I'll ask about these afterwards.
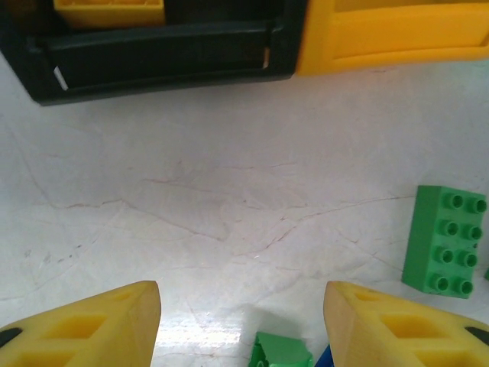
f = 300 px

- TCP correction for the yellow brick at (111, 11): 6.1 cm left and 8.4 cm up
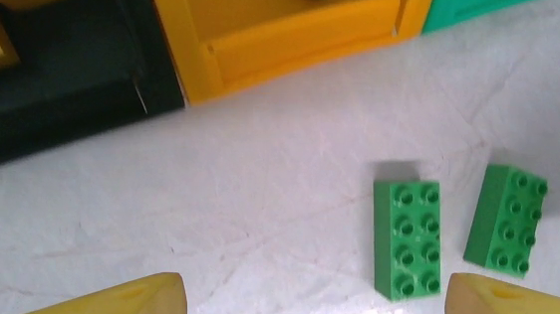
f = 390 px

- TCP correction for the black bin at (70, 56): 11.0 cm left and 3.2 cm up
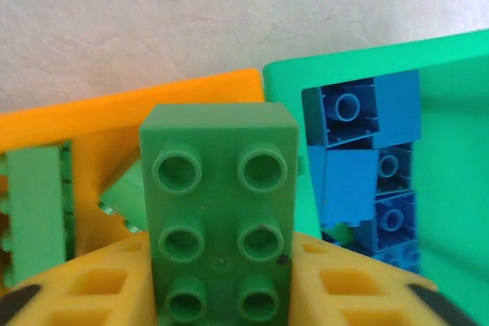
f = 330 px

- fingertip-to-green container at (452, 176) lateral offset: 12.3 cm right
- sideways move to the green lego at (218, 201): 0.1 cm left
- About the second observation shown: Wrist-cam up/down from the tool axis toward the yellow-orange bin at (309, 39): up
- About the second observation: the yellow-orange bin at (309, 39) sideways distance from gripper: 0.2 cm left
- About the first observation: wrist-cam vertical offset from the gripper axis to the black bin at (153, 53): 6.7 cm up
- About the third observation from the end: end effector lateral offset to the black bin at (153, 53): 3.8 cm left
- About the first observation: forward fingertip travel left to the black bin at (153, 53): 7.1 cm
